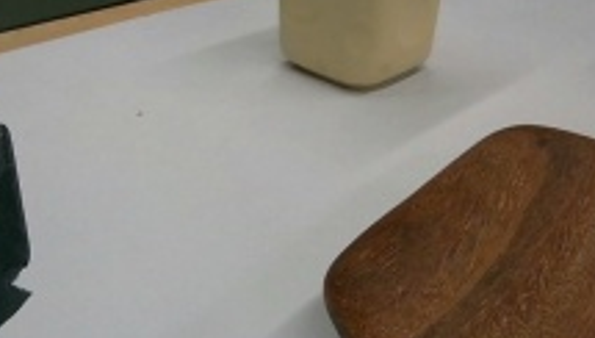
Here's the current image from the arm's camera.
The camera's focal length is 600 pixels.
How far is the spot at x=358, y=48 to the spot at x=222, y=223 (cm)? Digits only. 15.2
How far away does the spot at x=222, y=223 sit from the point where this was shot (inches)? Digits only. 10.1
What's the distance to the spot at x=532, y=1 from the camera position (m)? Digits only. 0.550
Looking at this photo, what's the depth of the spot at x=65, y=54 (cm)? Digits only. 41.3
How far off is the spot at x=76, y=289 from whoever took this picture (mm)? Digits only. 218
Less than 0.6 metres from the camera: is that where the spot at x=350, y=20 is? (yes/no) yes
